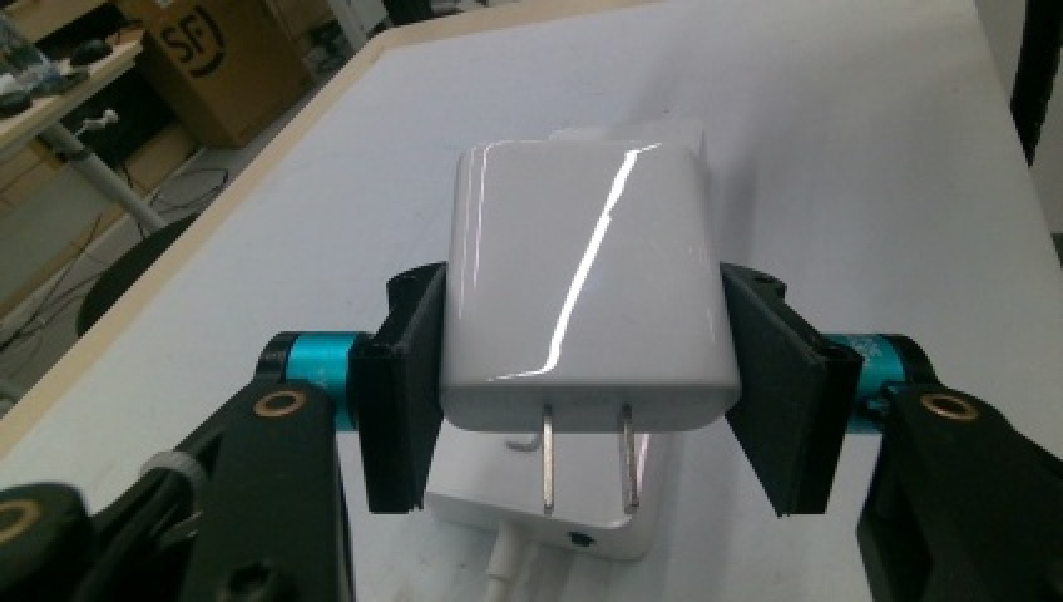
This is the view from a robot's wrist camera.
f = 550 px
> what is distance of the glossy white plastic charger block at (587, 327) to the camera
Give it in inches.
3.4 inches
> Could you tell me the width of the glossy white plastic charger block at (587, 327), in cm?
4.6 centimeters
